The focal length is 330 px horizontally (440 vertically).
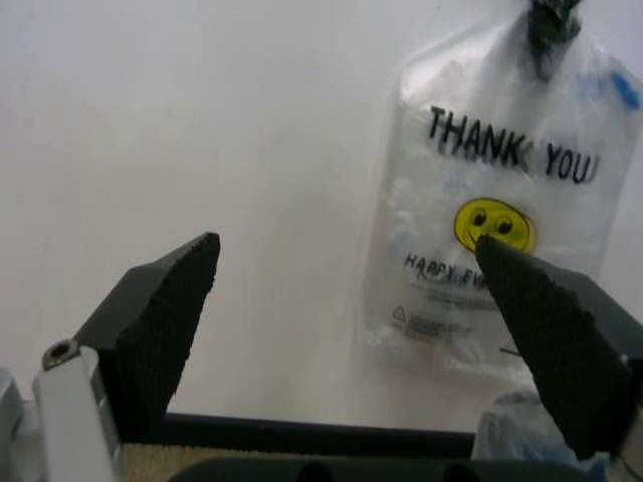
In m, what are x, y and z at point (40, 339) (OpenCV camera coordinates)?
(-0.429, 0.112, 0.496)

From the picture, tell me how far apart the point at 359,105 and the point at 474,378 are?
0.357 meters

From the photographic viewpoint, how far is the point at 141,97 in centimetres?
40.9

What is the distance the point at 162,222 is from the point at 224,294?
116mm

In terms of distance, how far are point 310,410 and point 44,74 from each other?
51.6 centimetres

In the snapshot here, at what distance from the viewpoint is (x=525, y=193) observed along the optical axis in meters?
0.440

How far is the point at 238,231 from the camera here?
464 millimetres

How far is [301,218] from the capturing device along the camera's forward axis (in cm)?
46.3

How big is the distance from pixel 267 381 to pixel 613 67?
0.587m

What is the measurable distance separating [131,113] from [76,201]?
0.407ft

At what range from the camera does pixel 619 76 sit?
423 mm

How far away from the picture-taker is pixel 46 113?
408 millimetres

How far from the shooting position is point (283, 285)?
49.0 cm

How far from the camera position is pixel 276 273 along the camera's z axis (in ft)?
1.591

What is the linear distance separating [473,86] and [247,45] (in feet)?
0.927

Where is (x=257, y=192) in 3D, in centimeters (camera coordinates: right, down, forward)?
(-8.6, -5.2, 44.9)

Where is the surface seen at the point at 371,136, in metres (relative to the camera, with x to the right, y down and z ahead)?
(0.068, -0.106, 0.436)

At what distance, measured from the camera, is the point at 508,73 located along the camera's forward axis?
0.404m
